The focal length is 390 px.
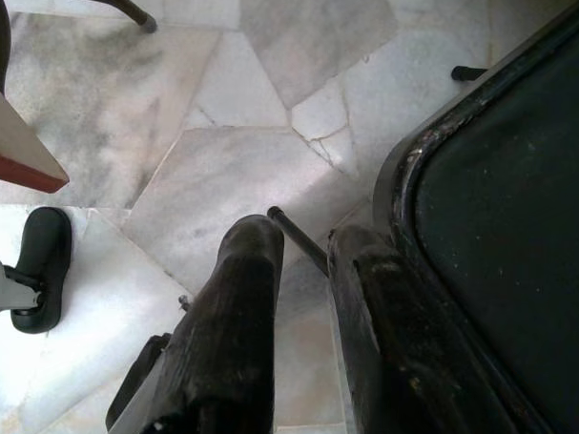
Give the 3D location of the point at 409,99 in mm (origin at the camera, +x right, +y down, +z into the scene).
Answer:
(208, -202, 665)

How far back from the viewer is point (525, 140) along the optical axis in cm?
25.6

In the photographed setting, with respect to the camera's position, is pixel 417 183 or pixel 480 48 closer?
pixel 417 183

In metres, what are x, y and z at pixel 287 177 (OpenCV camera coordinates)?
(-0.003, -0.065, 0.648)

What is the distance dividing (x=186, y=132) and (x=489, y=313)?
20.78 inches

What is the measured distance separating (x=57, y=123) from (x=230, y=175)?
291 millimetres

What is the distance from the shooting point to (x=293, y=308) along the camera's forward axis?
645mm

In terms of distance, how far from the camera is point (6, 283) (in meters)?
0.512

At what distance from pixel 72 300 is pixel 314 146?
18.42 inches

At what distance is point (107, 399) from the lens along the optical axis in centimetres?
60.9

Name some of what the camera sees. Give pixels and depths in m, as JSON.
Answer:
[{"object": "black case", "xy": [505, 198], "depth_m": 0.253}]

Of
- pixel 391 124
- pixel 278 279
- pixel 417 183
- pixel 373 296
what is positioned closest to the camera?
pixel 373 296

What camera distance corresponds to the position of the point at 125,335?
61.7 cm

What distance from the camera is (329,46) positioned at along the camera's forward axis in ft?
2.151

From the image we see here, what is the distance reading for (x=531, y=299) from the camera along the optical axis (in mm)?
252

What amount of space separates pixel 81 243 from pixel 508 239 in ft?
1.978

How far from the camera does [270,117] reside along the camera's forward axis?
64.6 centimetres

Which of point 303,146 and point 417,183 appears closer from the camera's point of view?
point 417,183
